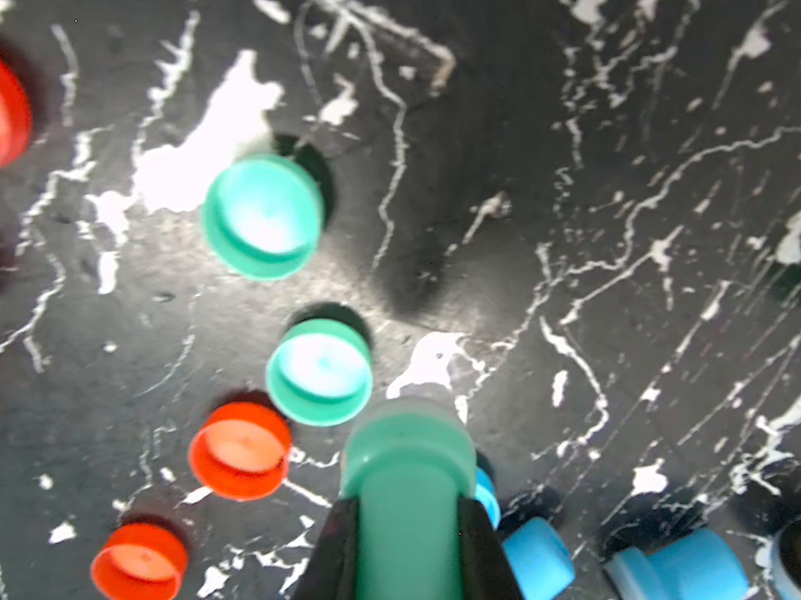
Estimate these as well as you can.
| the round teal cap near <263, 215> real width | 0.026 m. |
| camera depth of the round teal cap near <263, 215> | 0.118 m. |
